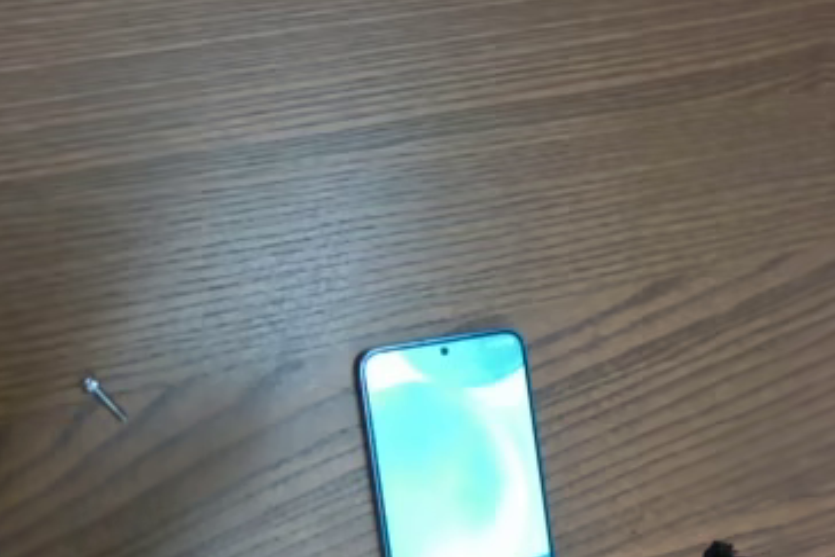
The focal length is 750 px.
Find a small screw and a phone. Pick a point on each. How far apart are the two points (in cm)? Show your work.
Small screw: pixel (90, 381), depth ≈ 29.0 cm
Phone: pixel (443, 388), depth ≈ 31.5 cm
Gap in the image plane ≈ 14.0 cm
Depth gap = 31.5 - 29.0 = 2.5 cm
Straight-line distance = √(gap in the image plane² + depth gap²) = √(14.0² + 2.5²) = 14.2 cm
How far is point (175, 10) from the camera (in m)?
0.302
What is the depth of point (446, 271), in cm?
32.7
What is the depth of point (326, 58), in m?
0.317
